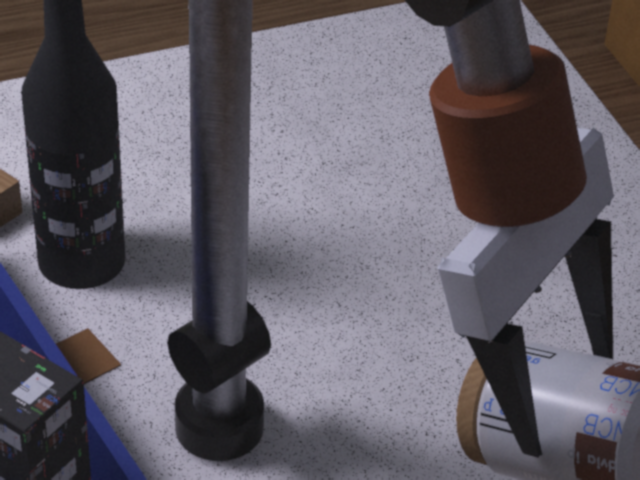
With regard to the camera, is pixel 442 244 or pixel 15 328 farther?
pixel 442 244

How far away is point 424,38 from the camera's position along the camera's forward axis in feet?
5.92

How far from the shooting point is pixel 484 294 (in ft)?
3.05

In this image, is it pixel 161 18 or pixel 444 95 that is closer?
pixel 444 95

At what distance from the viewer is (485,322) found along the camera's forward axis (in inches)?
36.86

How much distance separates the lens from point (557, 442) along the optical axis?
1014 millimetres

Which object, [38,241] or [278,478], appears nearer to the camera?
[278,478]

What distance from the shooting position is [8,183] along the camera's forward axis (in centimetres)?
155.9

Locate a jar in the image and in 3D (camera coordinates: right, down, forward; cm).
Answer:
[567,418], at (14.1, 10.1, 101.1)

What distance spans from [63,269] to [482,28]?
0.70 metres

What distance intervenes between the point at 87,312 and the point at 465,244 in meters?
0.63

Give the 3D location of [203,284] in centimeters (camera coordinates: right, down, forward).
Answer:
(-8.3, 3.2, 127.5)

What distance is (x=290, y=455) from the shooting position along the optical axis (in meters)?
1.39

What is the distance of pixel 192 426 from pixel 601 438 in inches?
17.72

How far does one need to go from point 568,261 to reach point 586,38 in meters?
2.27

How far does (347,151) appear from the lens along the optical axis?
1667 mm

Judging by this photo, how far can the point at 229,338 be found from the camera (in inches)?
51.60

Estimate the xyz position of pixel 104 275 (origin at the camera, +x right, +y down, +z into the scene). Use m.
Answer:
(-0.184, 0.030, 1.518)
